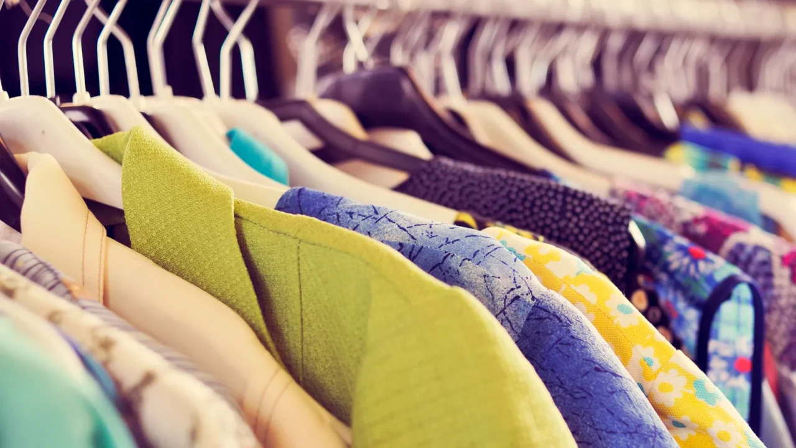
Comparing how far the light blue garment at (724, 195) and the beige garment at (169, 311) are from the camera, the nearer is the beige garment.
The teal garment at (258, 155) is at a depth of 69.4 cm.
